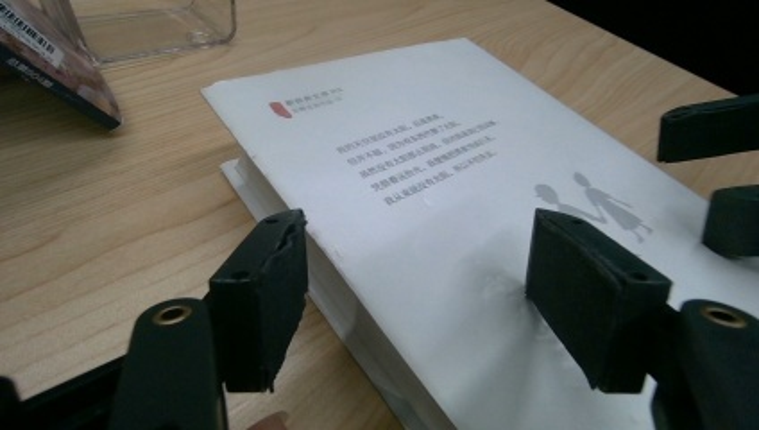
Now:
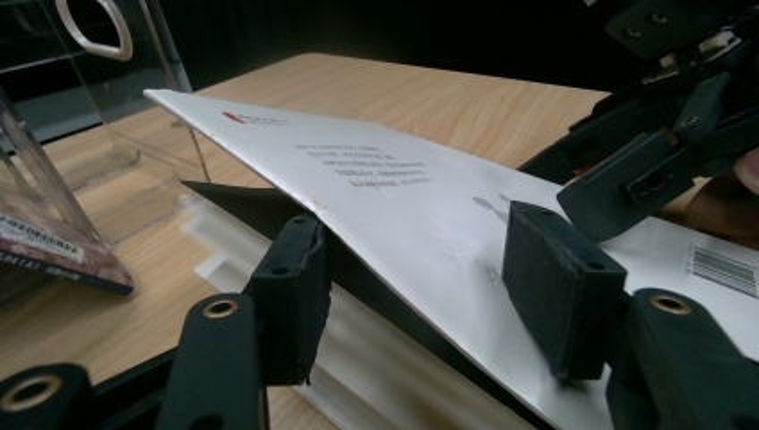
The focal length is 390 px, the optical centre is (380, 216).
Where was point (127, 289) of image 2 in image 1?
[112, 122]
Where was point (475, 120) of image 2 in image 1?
[550, 59]
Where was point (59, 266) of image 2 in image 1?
[27, 61]
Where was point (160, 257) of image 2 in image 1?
[158, 96]
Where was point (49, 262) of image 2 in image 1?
[12, 50]
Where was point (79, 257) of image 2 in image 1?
[56, 59]
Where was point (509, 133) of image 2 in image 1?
[584, 86]
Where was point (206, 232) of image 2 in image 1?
hidden
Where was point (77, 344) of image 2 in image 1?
[38, 170]
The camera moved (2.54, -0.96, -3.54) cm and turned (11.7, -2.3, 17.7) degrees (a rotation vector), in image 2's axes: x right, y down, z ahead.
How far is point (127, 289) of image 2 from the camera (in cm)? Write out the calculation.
In image 1: (112, 122)
Lens distortion: small
Without the rotation = (112, 122) rotated by (-11.7, 2.3, -17.7) degrees = (133, 283)
Parallax in x = 133 - 127 = 6 px, too small to triangulate
Estimated depth: about 20.0 cm
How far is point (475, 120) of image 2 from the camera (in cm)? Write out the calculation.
In image 1: (550, 59)
Lens distortion: small
Without the rotation = (550, 59) rotated by (-11.7, 2.3, -17.7) degrees = (515, 100)
Parallax in x = 515 - 475 = 40 px
Pixels from centre = 515 - 380 = 135 px
Depth = (focal length * move right - pixels from centre * move ahead) / parallax = (390 * 2.54 - 135 * (-3.54)) / 40 = (990.6 - (-477.9)) / 40 = 1468.5 / 40 = 36.7 cm
